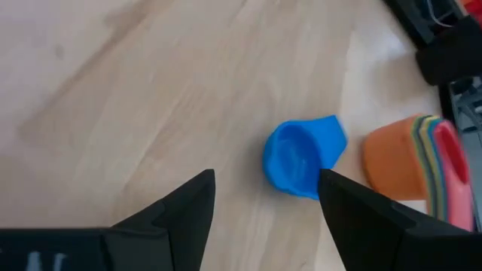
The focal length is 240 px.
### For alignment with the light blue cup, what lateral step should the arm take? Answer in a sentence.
I'd say 0.038 m to the right.

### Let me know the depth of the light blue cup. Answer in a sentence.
The depth is 0.187 m.

